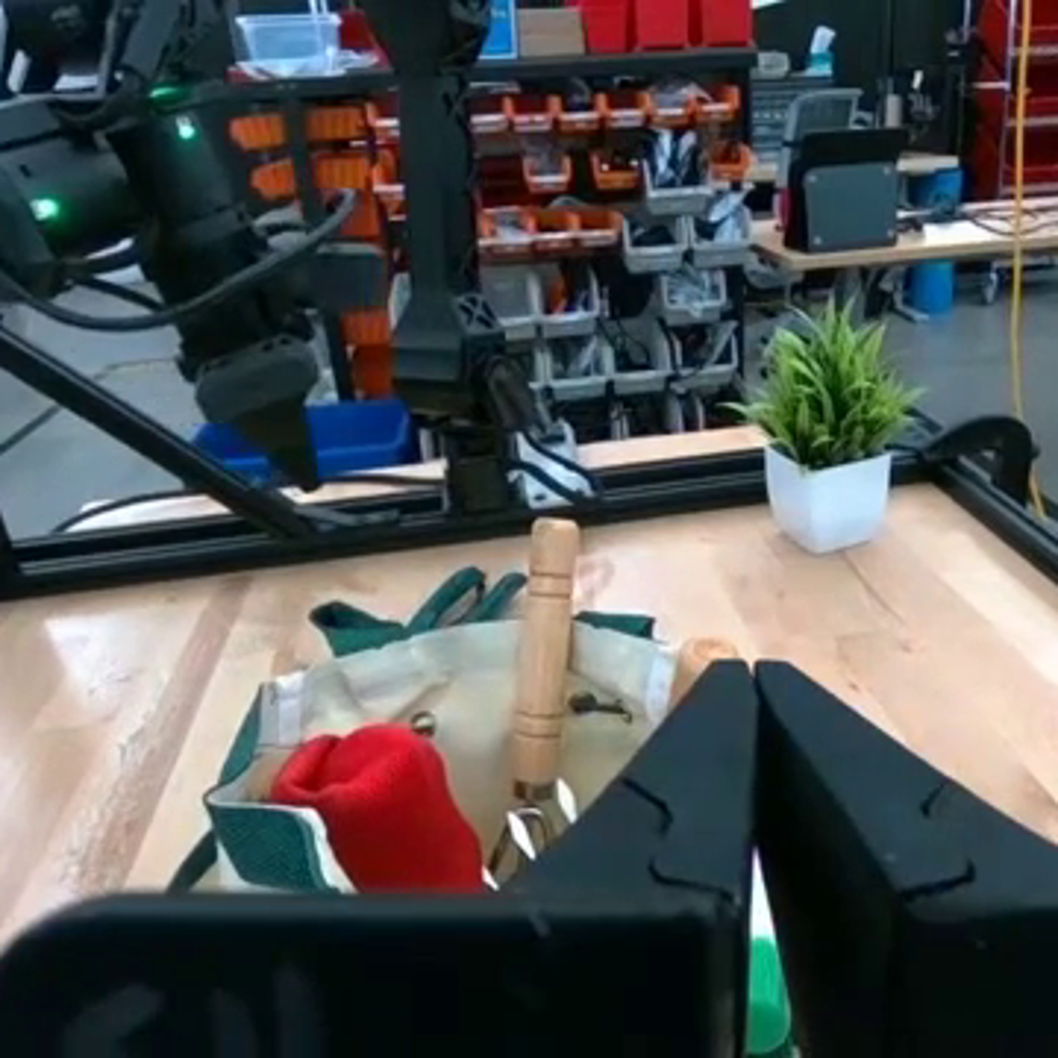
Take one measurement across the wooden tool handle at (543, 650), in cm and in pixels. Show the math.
Actual size ≈ 9.9 cm
Edge pixels: (532, 801), (554, 520)
Size in pixels = √((554 - 532)² + (801 - 520)²) = 282 px
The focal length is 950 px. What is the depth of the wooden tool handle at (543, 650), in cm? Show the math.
Distance from the camera = focal length × actual size / size in pixels = 950 × 9.9 / 282 = 33.4 cm
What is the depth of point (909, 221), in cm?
254.5
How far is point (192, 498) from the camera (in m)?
0.812
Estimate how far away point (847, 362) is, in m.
0.634
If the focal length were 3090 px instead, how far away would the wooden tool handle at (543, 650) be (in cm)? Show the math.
Distance from the camera = focal length × actual size / size in pixels = 3090 × 9.9 / 282 = 108.5 cm
